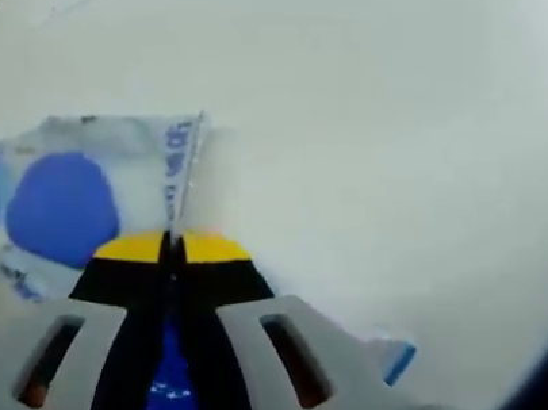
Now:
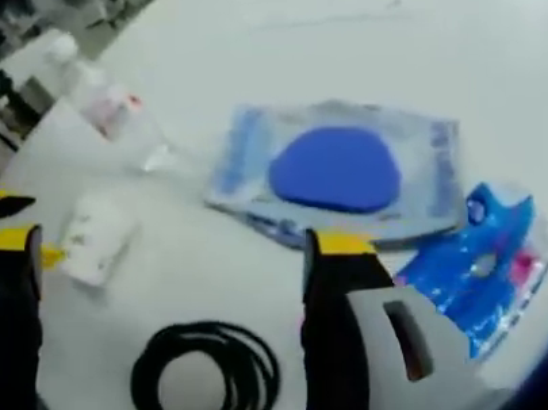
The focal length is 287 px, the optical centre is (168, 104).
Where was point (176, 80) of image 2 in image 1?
out of view
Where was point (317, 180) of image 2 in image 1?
[37, 227]
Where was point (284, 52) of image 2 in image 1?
[51, 53]
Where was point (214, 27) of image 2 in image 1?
[14, 37]
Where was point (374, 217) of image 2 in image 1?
hidden
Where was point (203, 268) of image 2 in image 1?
out of view
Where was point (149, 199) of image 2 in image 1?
out of view
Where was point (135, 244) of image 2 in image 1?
out of view
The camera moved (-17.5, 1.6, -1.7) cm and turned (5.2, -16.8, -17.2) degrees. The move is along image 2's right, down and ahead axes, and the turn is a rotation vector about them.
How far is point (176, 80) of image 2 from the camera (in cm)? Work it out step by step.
Match in image 1: out of view, so can't triangulate
Depth ≈ 45.0 cm
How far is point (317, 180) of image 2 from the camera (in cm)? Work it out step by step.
Match in image 1: (37, 227)
Lens distortion: too large to triangulate
Depth ≈ 19.5 cm
